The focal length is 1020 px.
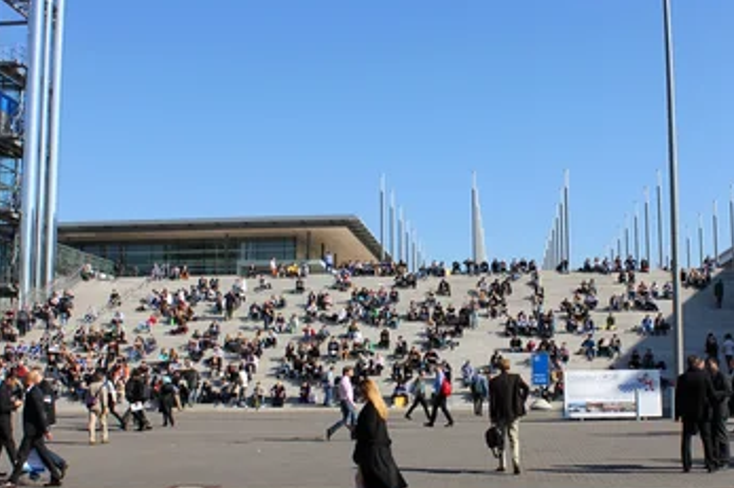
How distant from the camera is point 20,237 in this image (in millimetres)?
52760

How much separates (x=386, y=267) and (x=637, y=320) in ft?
48.9

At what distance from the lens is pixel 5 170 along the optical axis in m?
56.0

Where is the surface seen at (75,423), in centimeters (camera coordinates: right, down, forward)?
(-810, 501, 2867)

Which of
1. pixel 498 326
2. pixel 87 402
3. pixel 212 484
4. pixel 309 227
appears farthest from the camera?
pixel 309 227

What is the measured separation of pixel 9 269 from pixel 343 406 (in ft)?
126

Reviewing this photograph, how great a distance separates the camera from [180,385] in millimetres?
34332

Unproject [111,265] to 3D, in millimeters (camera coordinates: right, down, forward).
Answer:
(-16521, 1402, 66924)

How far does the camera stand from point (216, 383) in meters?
38.1

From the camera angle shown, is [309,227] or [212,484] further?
[309,227]

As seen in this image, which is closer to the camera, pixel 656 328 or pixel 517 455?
pixel 517 455

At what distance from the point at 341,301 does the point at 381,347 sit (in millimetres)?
7139

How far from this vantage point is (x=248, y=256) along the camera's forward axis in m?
72.3

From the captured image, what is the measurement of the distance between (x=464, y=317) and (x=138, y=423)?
18759mm

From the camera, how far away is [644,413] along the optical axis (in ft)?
85.0

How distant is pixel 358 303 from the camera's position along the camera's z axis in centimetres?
4547

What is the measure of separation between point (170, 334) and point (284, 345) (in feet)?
17.4

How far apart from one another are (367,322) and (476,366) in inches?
280

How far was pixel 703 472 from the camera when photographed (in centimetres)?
1383

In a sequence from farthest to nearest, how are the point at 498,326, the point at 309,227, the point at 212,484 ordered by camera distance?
the point at 309,227 > the point at 498,326 > the point at 212,484

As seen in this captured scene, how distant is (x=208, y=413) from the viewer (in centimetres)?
3400

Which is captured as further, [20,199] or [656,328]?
[20,199]

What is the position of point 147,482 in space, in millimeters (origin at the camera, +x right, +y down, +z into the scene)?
(-3040, 3315, 14186)
